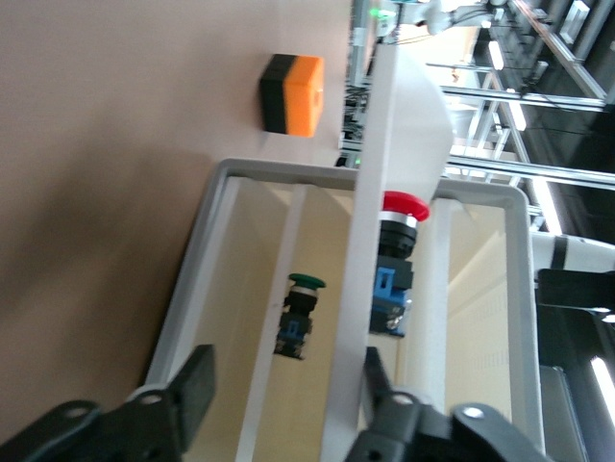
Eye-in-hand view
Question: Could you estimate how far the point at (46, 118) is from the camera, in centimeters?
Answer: The distance from the camera to the point at (46, 118) is 18 cm.

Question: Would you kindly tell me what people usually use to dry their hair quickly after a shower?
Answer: A hair dryer

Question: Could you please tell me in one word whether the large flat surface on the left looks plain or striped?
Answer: Plain

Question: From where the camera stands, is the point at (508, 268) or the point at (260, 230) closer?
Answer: Between the point at (260, 230) and the point at (508, 268), the nearer to the camera turns out to be the point at (508, 268).

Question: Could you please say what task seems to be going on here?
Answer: A gripper seems to be picking or sorting push buttons in a divided bin.

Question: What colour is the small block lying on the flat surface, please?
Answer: The small block is orange and black.

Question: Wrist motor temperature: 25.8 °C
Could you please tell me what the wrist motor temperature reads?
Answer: 25.8 °C

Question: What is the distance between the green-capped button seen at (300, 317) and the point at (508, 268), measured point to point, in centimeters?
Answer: The distance separating the green-capped button seen at (300, 317) and the point at (508, 268) is roughly 19 cm.

